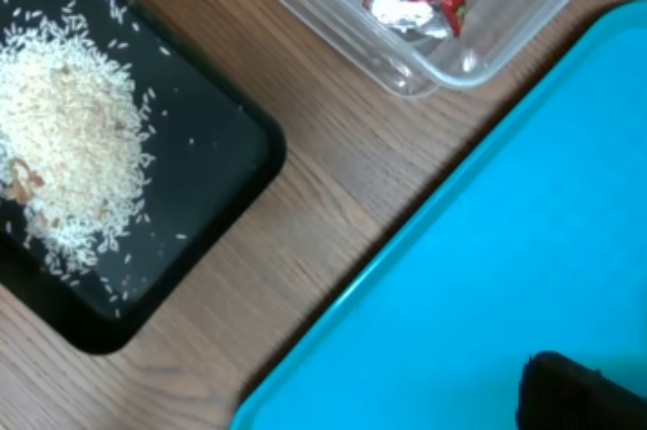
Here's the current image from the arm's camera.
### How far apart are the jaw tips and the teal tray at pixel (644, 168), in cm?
37.9

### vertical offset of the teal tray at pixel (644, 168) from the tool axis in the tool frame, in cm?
9.1 down

